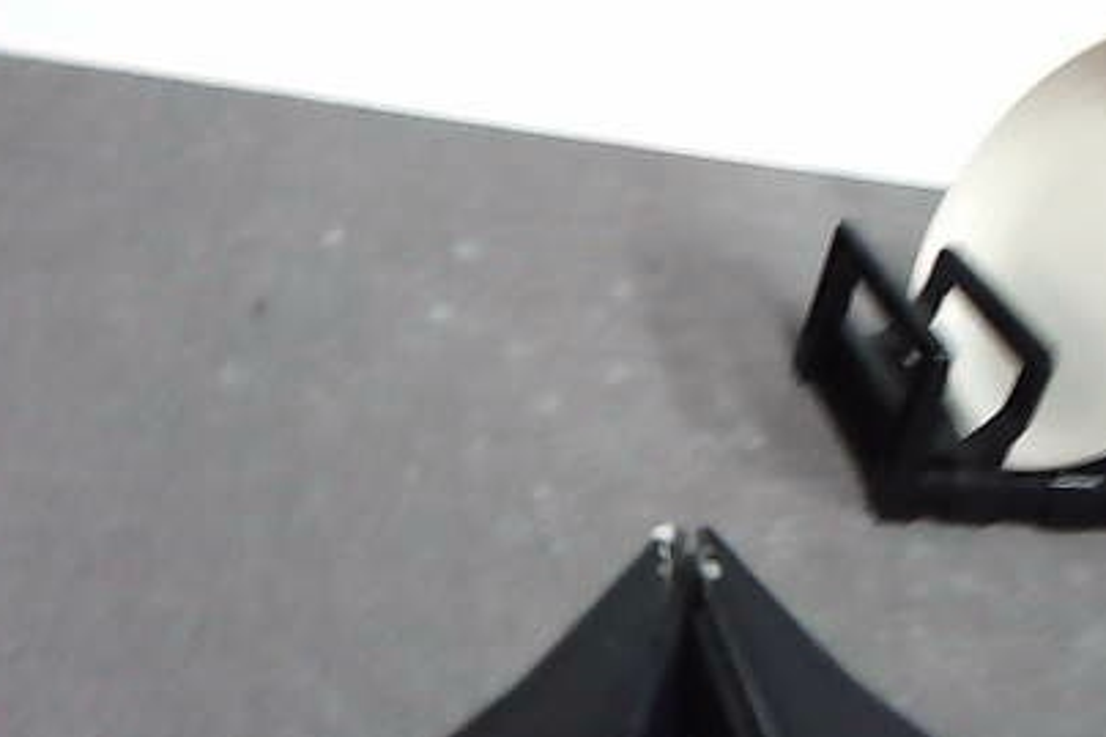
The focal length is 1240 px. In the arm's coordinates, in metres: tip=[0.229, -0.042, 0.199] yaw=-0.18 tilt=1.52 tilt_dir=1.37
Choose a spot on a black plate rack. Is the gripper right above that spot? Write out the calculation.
Black plate rack: pixel (880, 379)
Going straight down, the gripper lands: below the picture
Offset right in the picture ≈ 0.117 m
Offset up in the picture ≈ 0.373 m
Picture right, in the arm's axes = (cos(yaw), sin(yaw)) = (cos(-0.18), sin(-0.18)) = (0.984, -0.179)
Picture up, in the arm's axes = (-sin(yaw), cos(yaw)) = (0.179, 0.984)
Move = offset right × picture right + offset up × picture up = 0.117 × (0.984, -0.179) + 0.373 × (0.179, 0.984) = (0.182, 0.346) m
New position = tip + move = (0.229, -0.042) + (0.182, 0.346) = (0.411, 0.304) m
Length of the move = √(0.182² + 0.346²) = 0.391 m
Lined up (within 0.02 m)? 0.391 ≥ 0.02, so no
